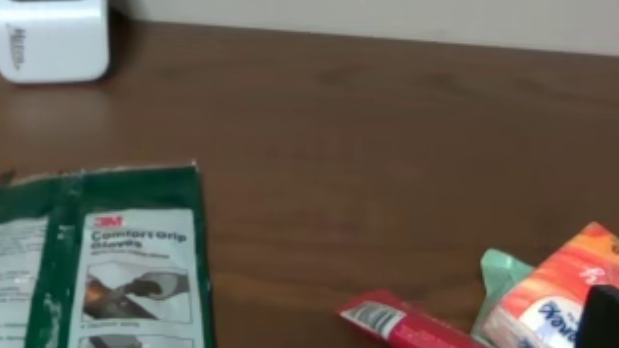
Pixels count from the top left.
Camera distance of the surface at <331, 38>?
Roughly 61.3 centimeters from the viewpoint.

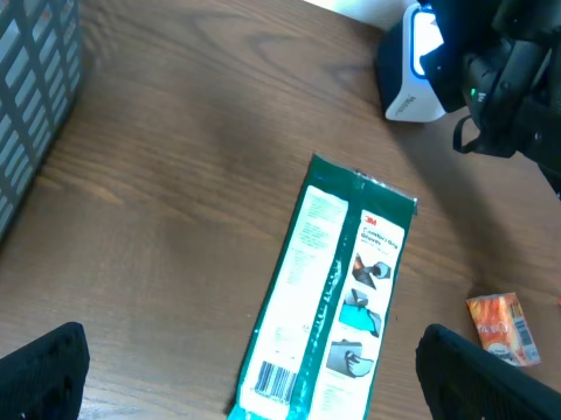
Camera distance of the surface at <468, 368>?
Roughly 7.8 centimeters from the viewpoint.

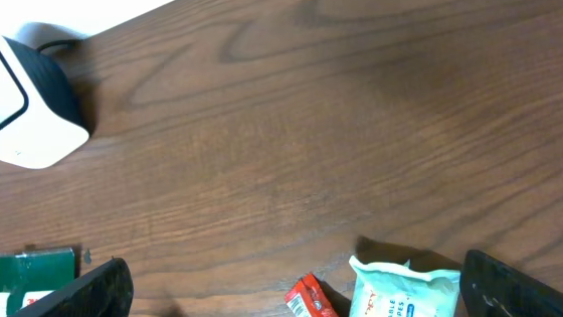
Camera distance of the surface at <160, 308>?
Roughly 32.3 centimeters from the viewpoint.

